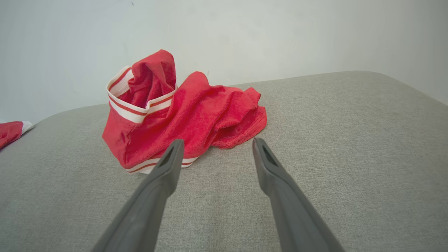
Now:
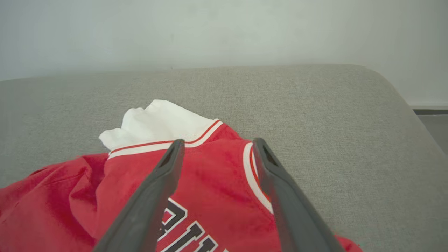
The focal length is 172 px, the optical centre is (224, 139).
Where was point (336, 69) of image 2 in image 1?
[340, 72]
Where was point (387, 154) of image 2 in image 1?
[395, 104]
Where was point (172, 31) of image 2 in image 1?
[209, 69]
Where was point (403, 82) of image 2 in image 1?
[412, 89]
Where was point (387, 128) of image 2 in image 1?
[391, 92]
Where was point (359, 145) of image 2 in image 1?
[368, 101]
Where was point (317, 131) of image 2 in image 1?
[330, 97]
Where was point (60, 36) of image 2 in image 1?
hidden
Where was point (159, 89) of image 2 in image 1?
hidden
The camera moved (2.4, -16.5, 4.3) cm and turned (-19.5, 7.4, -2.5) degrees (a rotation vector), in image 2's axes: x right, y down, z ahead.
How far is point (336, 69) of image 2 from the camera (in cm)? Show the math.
In image 1: (340, 72)
Lens distortion: small
Corrected for the turn = (340, 72) rotated by (19.5, -7.4, 2.5) degrees = (334, 7)
Parallax in y = 7 - 69 = -62 px
Pixels from centre = 7 - 139 = -132 px
Depth = (focal length · move down - pixels from centre · move ahead) / parallax = (172 · (-16.5) - (-132) · 4.3) / (-62) = (-2838 - (-567.6)) / (-62) = -2270.4 / (-62) = 36.6 cm
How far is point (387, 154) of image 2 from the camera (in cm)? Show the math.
In image 1: (395, 104)
Lens distortion: too large to triangulate
Depth ≈ 23.7 cm
